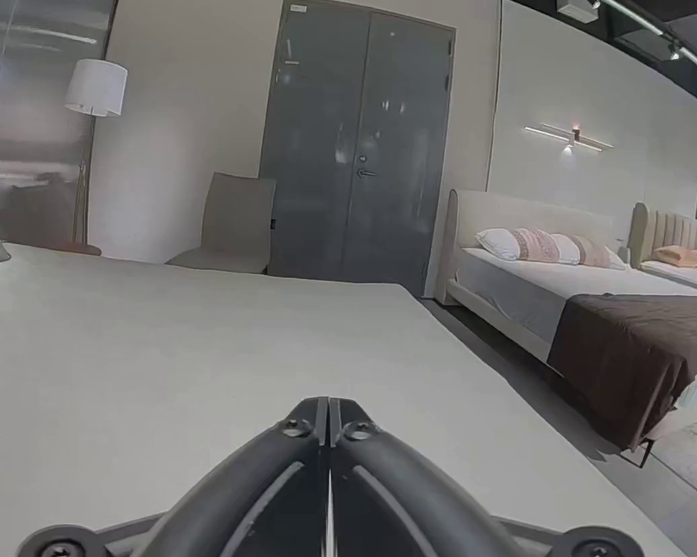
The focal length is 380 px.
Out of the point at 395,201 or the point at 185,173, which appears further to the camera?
the point at 395,201

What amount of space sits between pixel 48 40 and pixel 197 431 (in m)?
2.48

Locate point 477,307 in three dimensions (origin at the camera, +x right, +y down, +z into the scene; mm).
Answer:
(884, 208, 2542)

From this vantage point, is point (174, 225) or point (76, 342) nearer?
point (76, 342)

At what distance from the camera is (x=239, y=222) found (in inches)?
76.74

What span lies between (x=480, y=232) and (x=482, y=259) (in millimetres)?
409

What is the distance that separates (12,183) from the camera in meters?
1.54

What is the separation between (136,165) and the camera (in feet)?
8.19

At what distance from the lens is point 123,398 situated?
20.10 inches

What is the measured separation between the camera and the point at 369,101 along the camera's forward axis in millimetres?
2740

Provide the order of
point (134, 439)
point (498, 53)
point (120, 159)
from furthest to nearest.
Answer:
point (498, 53) → point (120, 159) → point (134, 439)

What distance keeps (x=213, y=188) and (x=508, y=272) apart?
1797 mm

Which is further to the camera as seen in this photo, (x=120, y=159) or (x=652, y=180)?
(x=652, y=180)

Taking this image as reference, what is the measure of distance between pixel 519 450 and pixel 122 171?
2967mm

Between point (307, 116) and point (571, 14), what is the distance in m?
2.91

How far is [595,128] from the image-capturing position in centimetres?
313.0

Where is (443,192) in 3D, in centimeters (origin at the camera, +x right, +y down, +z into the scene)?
(78.5, -70.3, 304.0)

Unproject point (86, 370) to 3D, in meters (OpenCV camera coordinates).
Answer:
(-0.447, 0.170, 0.550)

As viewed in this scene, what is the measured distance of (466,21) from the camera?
8.830 ft

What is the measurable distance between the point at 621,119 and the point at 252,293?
4.17m

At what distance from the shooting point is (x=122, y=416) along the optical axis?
1.546 ft

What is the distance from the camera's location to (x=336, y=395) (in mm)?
644

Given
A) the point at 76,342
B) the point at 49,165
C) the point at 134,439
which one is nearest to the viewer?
the point at 134,439
